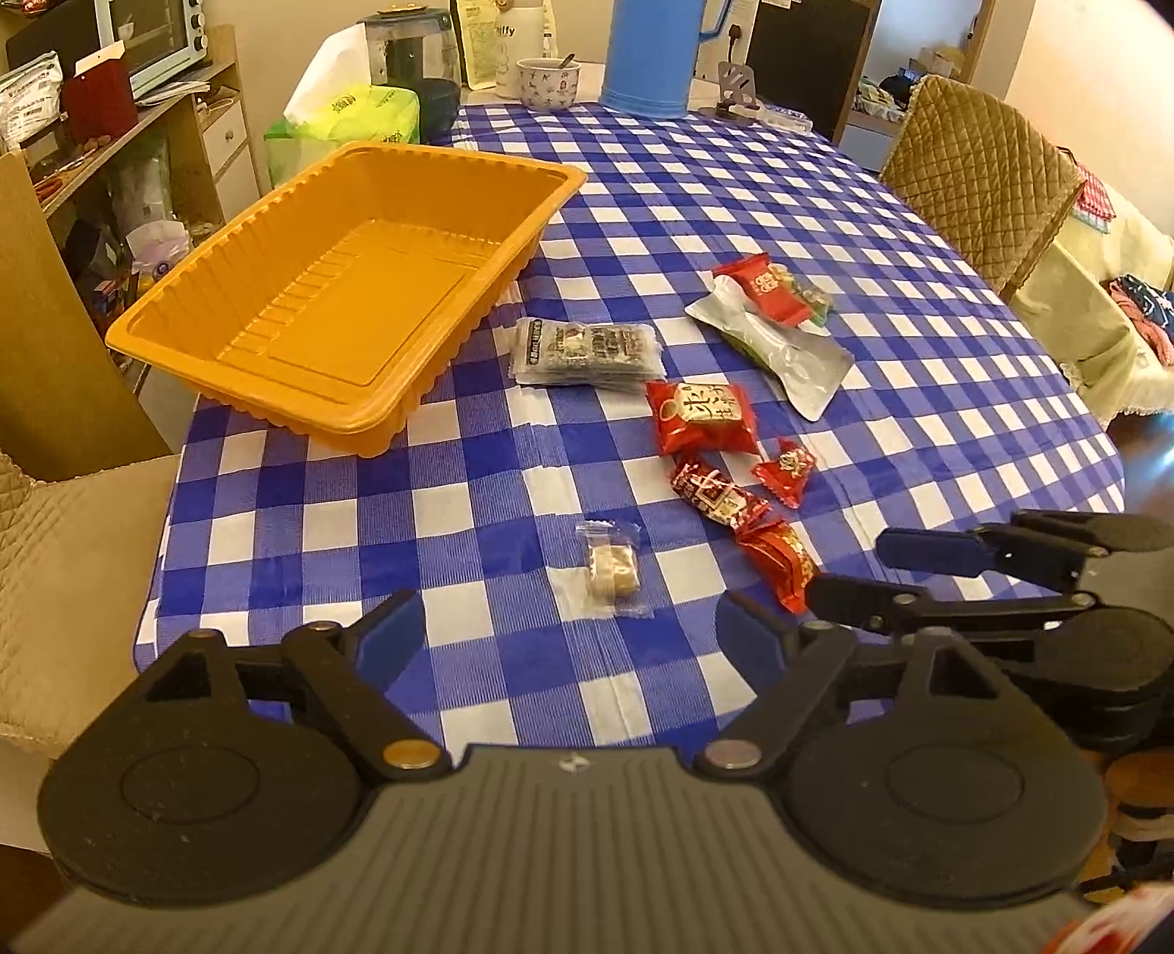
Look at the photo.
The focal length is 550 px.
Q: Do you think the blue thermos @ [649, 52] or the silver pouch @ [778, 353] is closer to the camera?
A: The silver pouch.
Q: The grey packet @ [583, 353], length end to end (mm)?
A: Estimated 85 mm.
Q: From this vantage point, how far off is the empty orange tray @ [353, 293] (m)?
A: About 0.350 m from the camera.
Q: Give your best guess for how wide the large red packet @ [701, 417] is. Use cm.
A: Just about 3.6 cm.
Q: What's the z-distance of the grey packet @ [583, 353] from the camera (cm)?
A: 30.0 cm from the camera.
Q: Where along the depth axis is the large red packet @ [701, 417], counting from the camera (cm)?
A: 26.9 cm, roughly.
